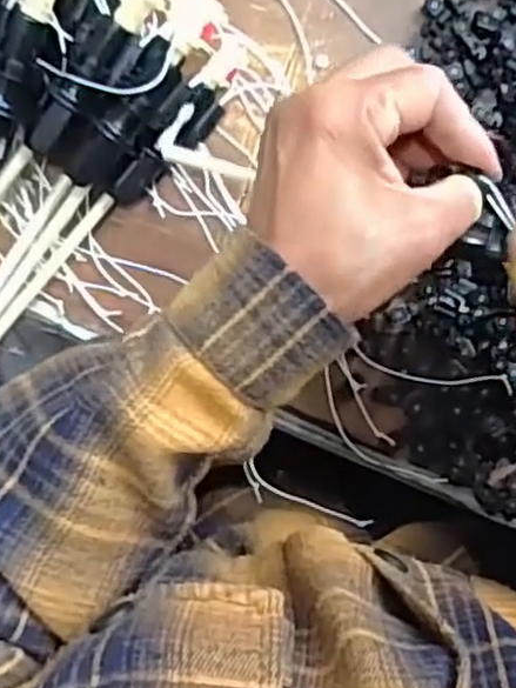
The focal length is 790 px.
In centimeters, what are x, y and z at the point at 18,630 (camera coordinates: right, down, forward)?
(-8.3, 10.0, 27.8)

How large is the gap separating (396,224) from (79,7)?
21.0 cm

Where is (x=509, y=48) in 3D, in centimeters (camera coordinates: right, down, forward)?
(11.7, -13.5, 36.9)

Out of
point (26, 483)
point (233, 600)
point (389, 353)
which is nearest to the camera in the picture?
point (233, 600)

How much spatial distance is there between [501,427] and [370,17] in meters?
0.20

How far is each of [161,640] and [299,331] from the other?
0.345ft

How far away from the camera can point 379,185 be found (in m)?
0.27

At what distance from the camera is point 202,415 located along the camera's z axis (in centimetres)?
27.0

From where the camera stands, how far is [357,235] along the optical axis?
0.858 ft

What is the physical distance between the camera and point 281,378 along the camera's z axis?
26.9 cm

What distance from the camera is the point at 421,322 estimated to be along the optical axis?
377 mm

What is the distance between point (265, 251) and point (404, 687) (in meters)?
0.14

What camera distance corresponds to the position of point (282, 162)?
0.27 metres

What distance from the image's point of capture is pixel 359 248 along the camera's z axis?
0.858 feet

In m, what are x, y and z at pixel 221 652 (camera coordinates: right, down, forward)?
(-0.010, 0.087, 0.218)

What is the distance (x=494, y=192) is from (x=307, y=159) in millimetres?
77

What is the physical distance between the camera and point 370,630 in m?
0.23

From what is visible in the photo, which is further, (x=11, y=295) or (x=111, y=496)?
(x=11, y=295)

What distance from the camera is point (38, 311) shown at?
40.2cm

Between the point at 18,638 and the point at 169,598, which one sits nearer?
the point at 169,598

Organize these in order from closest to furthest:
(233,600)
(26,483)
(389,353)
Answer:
(233,600)
(26,483)
(389,353)

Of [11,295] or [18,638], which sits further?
[11,295]

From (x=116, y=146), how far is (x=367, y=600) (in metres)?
0.23
